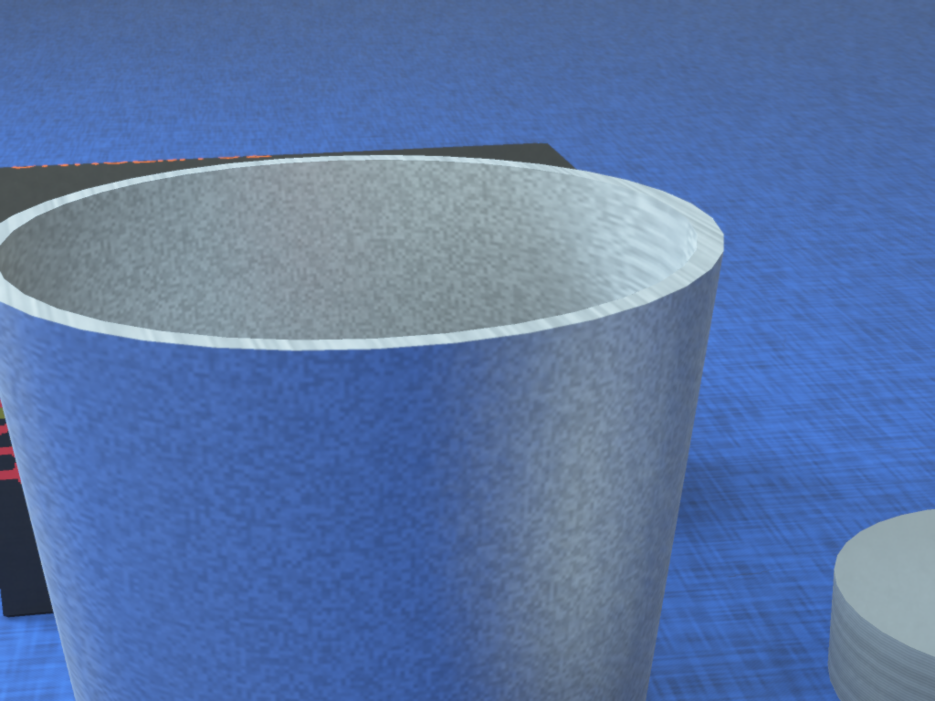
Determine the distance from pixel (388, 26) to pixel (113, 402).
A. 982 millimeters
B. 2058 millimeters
A
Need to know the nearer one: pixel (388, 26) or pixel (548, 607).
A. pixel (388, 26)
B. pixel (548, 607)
B
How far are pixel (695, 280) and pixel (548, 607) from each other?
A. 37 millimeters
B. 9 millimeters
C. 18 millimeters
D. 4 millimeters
A
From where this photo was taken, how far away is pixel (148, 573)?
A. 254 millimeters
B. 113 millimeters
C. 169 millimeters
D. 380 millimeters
C
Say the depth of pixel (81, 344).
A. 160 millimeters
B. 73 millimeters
A
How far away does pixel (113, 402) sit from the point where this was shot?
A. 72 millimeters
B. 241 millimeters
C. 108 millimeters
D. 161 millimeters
D
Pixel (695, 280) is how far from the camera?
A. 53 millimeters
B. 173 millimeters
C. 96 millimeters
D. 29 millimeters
B
